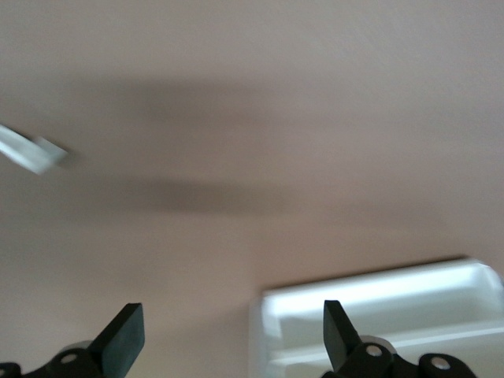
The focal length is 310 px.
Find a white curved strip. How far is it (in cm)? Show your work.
Location: (32, 153)
Edge pixels: (20, 165), (34, 138)
Span in the image = sqrt((34 - 20)**2 + (165 - 138)**2) = 30 px
Actual span ~ 3.0 cm
Depth = focal length * actual span / span in the image = 310 * 3.0 / 30 = 31.0 cm
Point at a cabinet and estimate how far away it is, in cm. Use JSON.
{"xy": [377, 315], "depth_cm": 36.0}
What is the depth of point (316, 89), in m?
0.282
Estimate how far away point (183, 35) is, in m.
0.262
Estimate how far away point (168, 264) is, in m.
0.359
